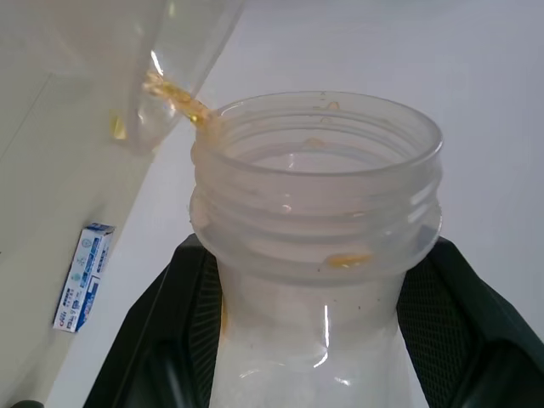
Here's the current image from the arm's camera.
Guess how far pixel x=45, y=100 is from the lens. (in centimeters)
I'd estimate 31.9 cm.
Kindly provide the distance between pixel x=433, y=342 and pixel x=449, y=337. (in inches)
~0.2 in
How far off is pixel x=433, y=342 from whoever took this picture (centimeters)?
Pixel x=433, y=342 sits about 7.0 cm away.
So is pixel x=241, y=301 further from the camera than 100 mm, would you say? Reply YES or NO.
NO
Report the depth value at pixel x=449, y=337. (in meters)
Looks like 0.066 m.
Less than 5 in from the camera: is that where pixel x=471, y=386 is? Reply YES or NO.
YES
